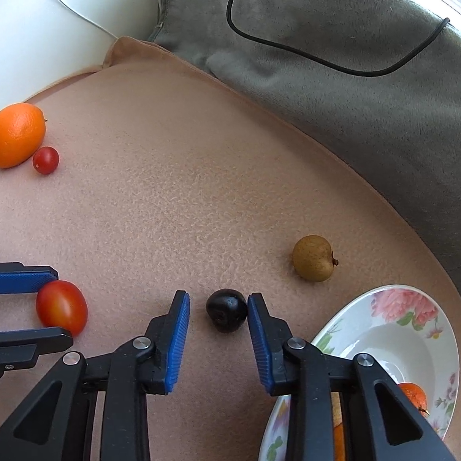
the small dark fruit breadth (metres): 0.021
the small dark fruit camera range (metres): 0.115
